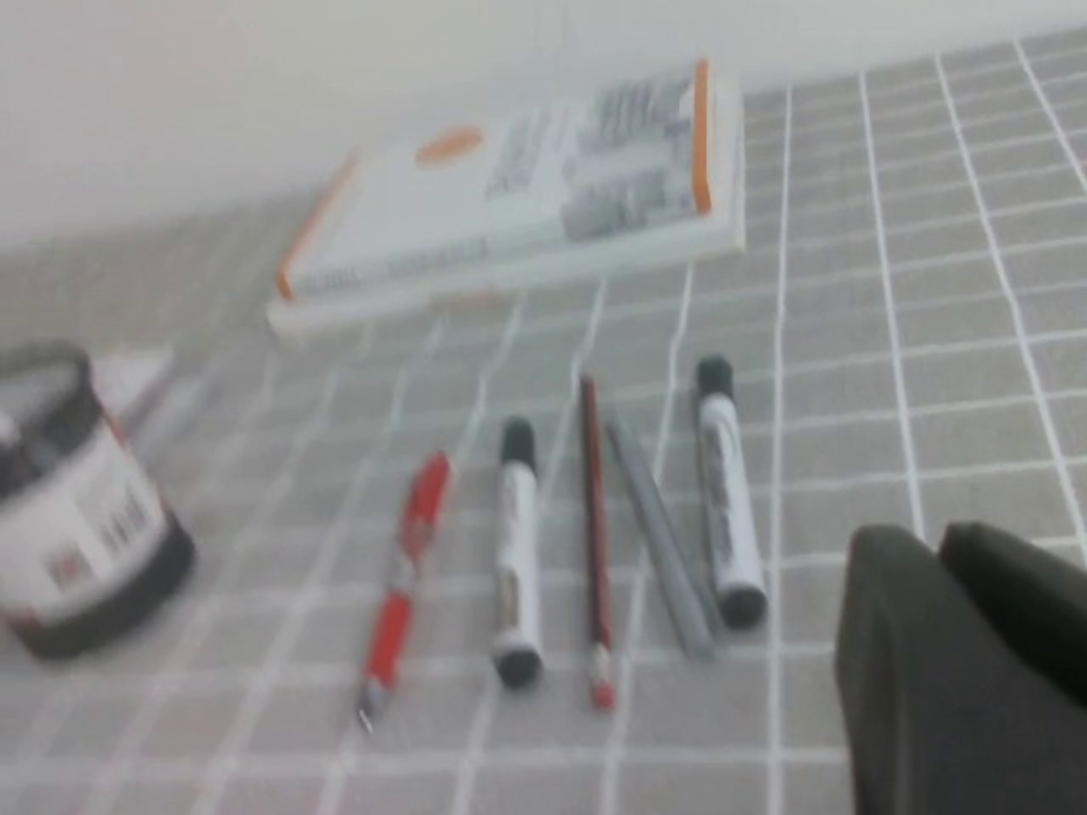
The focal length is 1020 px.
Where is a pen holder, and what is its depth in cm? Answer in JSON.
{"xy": [77, 511], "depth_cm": 41.7}
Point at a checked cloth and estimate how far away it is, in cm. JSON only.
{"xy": [951, 376], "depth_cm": 41.4}
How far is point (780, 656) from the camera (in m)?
0.324
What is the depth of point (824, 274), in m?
0.509
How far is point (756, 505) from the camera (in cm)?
38.5
